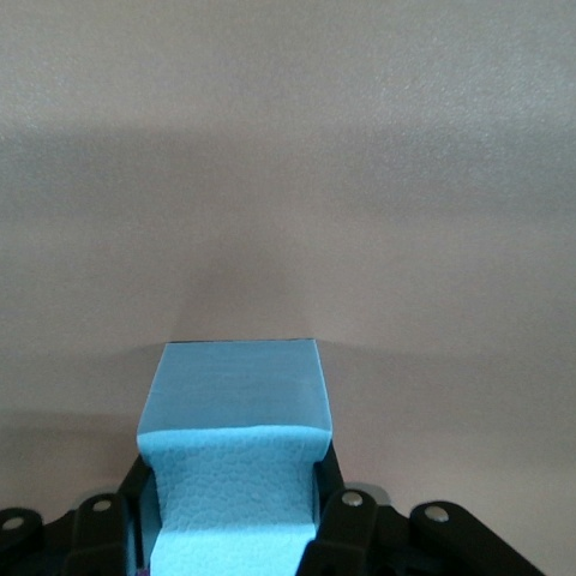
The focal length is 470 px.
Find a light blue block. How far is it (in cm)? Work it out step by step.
Position in the image: (235, 425)
Endpoints: (144, 457), (322, 457)
Size in the image = 322 − 144 = 178 px
Physical size ≈ 5.0 cm
Depth = focal length × physical size ÷ size in the image = 470 × 5.0 ÷ 178 = 13.2 cm
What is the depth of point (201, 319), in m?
0.185
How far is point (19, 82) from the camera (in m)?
0.159
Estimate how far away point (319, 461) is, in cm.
13.6
